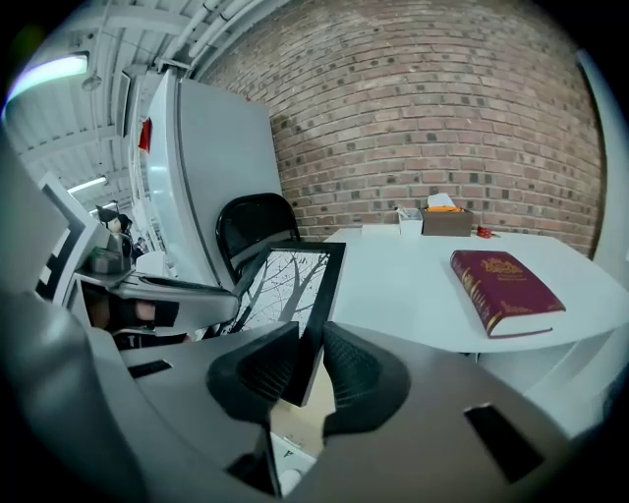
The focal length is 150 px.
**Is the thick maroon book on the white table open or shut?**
The maroon book is shut and lying flat on the table.

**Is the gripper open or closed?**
Closed on the frame

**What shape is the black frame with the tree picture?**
Rectangular

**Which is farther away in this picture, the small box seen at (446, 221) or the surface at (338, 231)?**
surface at (338, 231)

